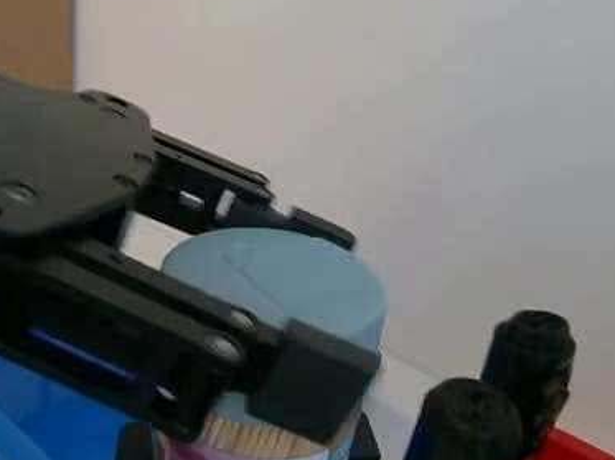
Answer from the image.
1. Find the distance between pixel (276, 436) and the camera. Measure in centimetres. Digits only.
12.2
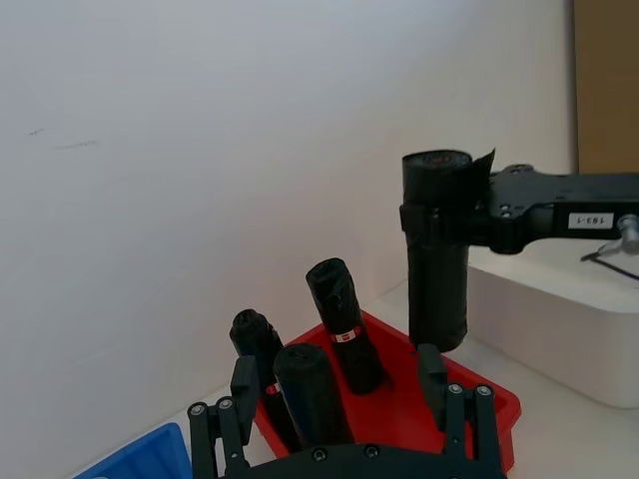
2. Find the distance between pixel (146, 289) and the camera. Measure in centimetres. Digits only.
47.0
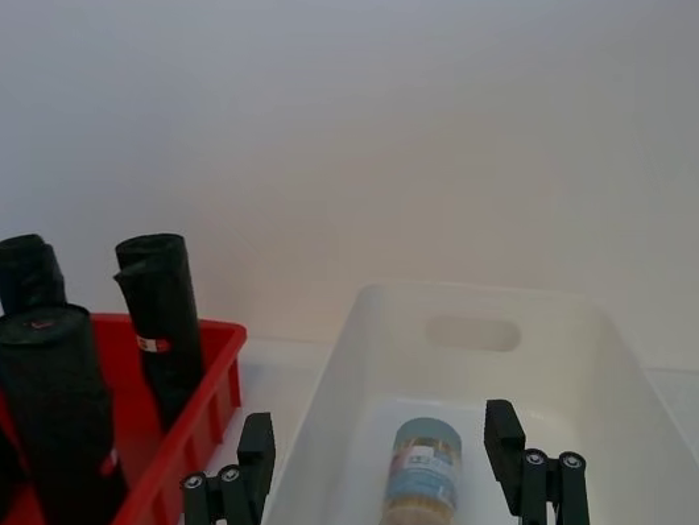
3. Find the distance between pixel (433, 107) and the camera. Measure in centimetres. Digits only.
44.7
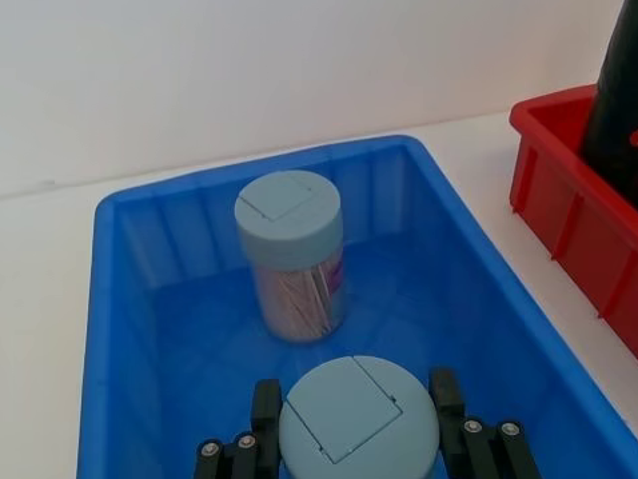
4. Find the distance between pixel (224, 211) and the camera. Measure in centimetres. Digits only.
29.0
